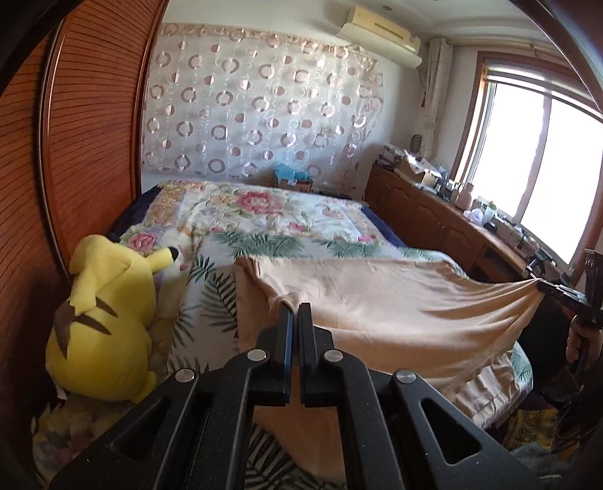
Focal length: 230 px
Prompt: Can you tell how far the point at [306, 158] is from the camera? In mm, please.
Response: 2045 mm from the camera.

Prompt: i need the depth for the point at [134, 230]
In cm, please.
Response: Maybe 69.6 cm.

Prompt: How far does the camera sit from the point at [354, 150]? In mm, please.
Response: Its depth is about 2023 mm.

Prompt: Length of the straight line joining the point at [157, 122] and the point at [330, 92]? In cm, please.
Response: My estimate is 153.9 cm.

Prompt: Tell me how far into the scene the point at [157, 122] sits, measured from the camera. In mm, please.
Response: The depth is 1507 mm.

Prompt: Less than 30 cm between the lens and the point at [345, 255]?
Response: no

